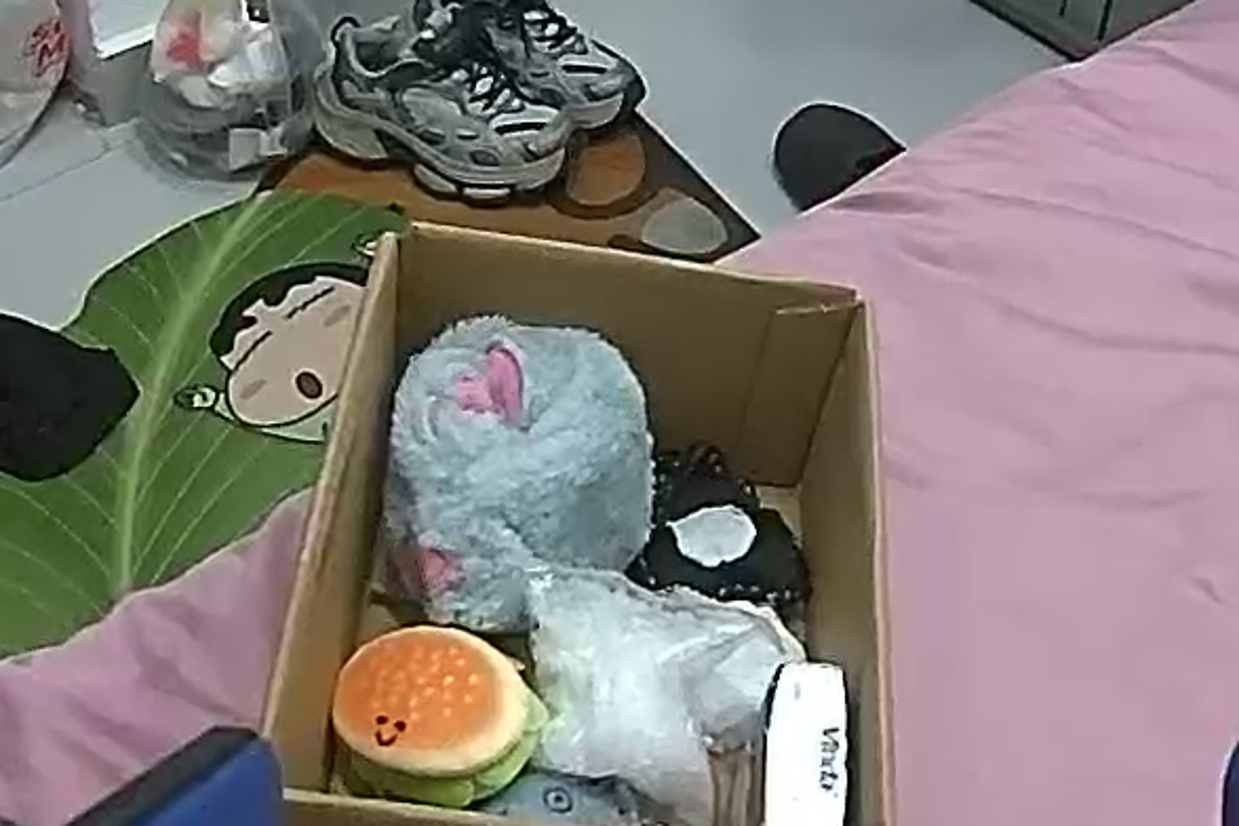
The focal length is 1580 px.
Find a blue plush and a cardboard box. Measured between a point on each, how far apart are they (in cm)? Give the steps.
Blue plush: at (521, 456), depth ≈ 44.5 cm
Cardboard box: at (755, 369), depth ≈ 49.8 cm
Offset in the image plane ≈ 7.1 cm
Depth offset = 49.8 - 44.5 = 5.3 cm
Distance = √(offset in the image plane² + depth offset²) = √(7.1² + 5.3²) = 8.9 cm
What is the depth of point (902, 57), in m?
1.612
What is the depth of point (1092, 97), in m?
0.731
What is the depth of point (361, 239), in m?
1.283
